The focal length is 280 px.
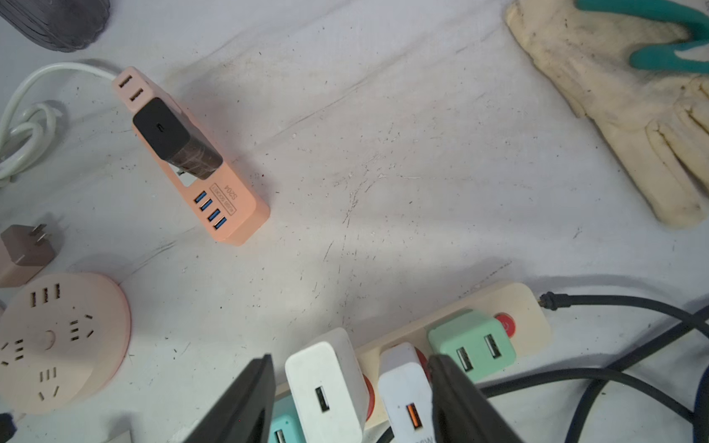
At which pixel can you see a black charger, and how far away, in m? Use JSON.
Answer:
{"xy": [163, 133], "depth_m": 0.212}

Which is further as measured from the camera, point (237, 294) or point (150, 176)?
point (150, 176)

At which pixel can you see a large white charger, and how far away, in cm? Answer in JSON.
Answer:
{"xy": [324, 397], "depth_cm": 16.9}

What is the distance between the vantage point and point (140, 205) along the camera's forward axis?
292 millimetres

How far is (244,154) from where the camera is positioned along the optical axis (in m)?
0.292

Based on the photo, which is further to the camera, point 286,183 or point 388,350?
point 286,183

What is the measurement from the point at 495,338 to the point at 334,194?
17.3 centimetres

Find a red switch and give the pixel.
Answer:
(505, 325)

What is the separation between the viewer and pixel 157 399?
257mm

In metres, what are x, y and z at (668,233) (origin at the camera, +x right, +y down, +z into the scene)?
(0.269, 0.009, 0.249)

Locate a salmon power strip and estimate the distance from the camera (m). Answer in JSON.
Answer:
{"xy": [234, 213], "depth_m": 0.249}

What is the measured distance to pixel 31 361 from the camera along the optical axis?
0.798ft

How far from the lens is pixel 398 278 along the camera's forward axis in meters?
0.258

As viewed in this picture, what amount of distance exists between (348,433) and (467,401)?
0.393ft

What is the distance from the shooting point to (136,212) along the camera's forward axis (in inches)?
11.45

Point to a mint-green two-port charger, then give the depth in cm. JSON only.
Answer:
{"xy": [472, 344], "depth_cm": 17.4}

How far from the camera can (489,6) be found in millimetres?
301

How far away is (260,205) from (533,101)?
28.2 centimetres

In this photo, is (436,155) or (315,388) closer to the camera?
(315,388)

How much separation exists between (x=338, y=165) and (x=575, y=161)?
0.728 ft

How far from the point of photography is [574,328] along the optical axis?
0.242 m

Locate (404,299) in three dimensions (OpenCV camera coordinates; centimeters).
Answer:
(4.4, 6.4, 25.5)

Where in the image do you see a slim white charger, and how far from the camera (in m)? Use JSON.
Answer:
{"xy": [405, 384], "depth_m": 0.170}
